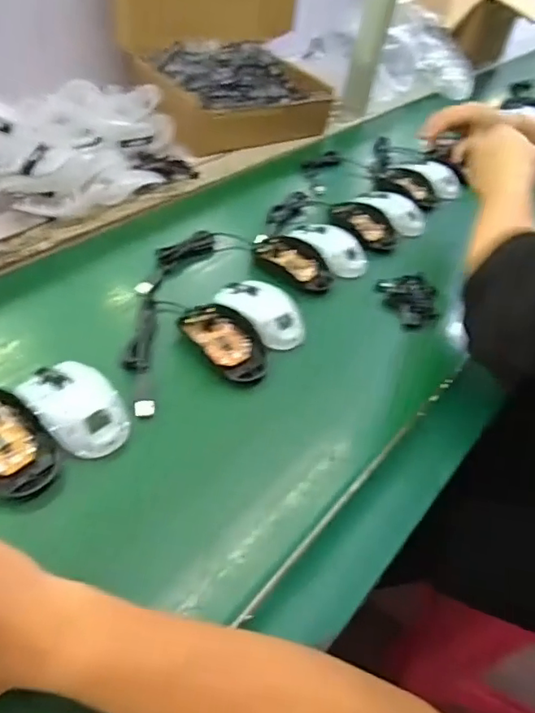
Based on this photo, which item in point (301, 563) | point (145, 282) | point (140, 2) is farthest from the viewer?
point (140, 2)

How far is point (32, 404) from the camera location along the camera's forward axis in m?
0.435

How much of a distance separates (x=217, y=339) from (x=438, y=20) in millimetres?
1003

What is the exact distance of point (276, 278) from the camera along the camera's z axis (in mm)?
619

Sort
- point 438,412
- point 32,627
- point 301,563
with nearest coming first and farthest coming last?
point 32,627
point 301,563
point 438,412

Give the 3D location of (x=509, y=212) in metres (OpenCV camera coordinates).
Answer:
(0.249, -0.149, 0.560)

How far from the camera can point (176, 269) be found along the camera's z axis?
0.609m

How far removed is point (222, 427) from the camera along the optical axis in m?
0.494

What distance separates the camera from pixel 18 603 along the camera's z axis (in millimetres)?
277

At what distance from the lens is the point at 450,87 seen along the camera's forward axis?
1.111 meters

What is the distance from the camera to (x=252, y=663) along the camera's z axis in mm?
269

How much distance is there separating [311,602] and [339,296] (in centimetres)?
34.5

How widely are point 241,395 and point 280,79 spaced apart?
65.5 cm

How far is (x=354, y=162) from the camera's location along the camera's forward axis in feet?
2.817

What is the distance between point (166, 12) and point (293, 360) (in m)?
0.692

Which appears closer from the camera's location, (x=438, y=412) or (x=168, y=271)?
(x=438, y=412)

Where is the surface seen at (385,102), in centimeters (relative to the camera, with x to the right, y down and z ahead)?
(23.0, -49.3, 105.5)

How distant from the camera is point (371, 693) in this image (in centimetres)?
28.3

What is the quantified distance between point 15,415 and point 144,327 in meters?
0.141

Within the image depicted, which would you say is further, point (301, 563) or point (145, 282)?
point (145, 282)

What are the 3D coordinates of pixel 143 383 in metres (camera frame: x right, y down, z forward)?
(-0.111, 0.024, 0.487)

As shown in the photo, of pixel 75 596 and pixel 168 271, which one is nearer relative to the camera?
pixel 75 596

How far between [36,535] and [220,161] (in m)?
0.596
